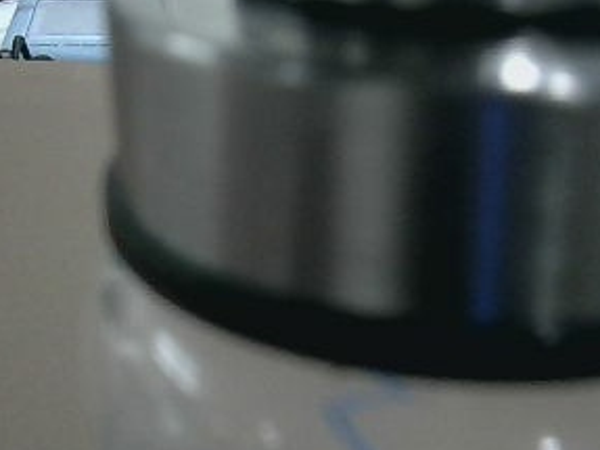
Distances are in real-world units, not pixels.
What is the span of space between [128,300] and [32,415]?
0.064m

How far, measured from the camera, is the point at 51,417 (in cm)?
29.4

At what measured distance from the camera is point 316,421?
0.286 metres

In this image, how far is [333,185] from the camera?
12.60 inches

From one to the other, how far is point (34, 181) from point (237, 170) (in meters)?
0.149

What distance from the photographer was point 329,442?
278 mm

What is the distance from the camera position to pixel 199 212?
1.125 ft

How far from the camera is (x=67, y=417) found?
295mm

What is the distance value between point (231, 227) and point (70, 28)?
62.8cm

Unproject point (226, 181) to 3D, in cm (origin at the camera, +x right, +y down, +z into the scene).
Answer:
(-2.5, -1.5, 33.4)

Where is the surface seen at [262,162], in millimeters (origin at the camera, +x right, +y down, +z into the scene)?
(-13, -21, 326)

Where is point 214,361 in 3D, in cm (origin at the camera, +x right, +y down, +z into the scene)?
(-2.8, 4.4, 31.1)

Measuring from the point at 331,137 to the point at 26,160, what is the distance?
0.666 feet

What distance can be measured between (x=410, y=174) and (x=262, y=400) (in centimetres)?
8.8

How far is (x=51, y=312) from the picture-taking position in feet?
1.132

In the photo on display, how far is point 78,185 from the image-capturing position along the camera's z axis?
44.0cm

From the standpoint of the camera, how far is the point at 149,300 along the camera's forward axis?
1.123 feet

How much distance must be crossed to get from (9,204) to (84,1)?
0.633 meters
